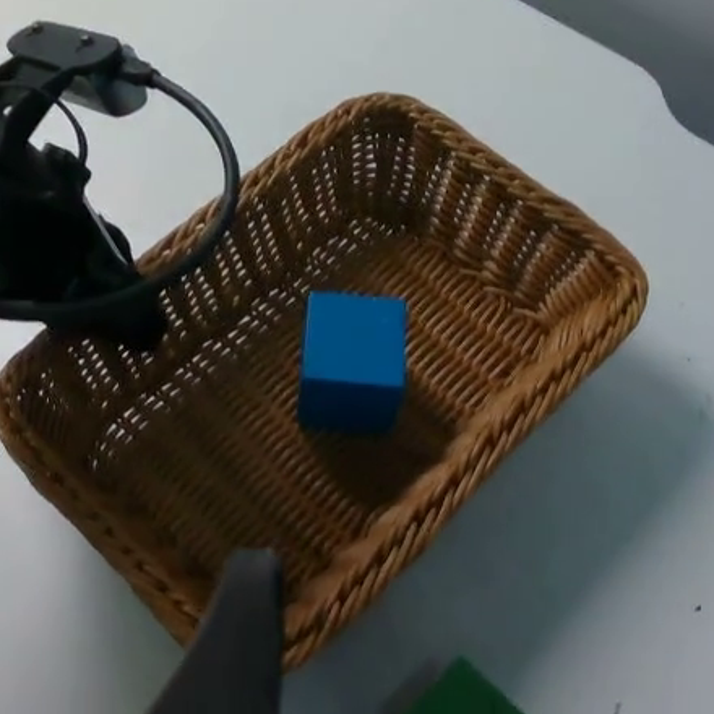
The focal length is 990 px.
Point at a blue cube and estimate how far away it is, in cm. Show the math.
Pixel: (356, 359)
Opposite edges: (349, 434), (356, 294)
Apparent span = √((356 − 349)² + (434 − 294)²) = 140 px
Real span ≈ 7.3 cm
Depth = focal length × real span ÷ apparent span = 990 × 7.3 ÷ 140 = 51.6 cm
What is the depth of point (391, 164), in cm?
58.6
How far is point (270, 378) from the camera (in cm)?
54.4
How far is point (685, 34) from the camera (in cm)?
69.5
